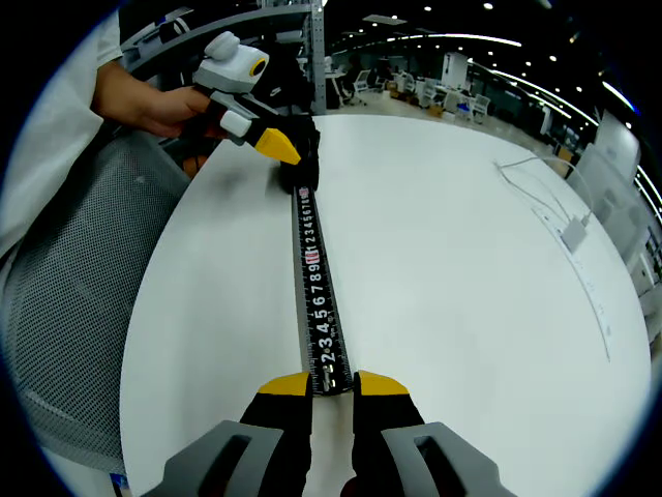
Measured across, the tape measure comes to 2.7 cm.
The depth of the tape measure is 15.7 cm.
